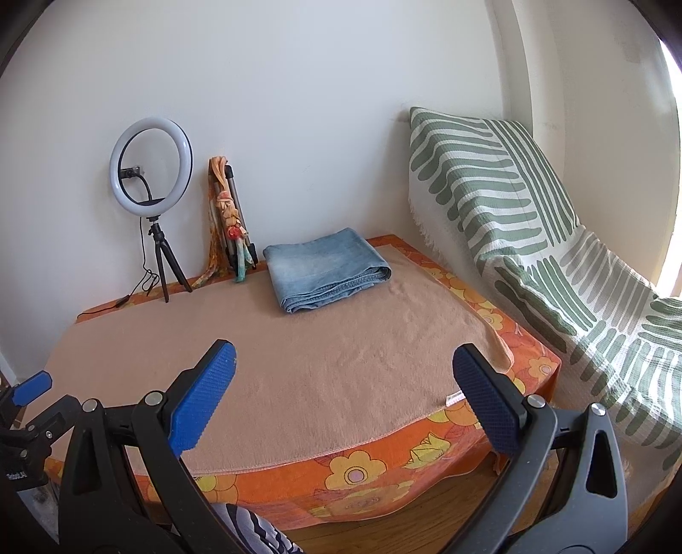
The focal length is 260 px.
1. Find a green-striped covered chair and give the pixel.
(532, 235)
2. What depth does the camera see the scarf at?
0.58 meters
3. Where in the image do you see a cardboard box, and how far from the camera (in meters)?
can't see any cardboard box
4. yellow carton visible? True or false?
false
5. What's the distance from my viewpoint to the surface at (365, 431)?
0.28 meters
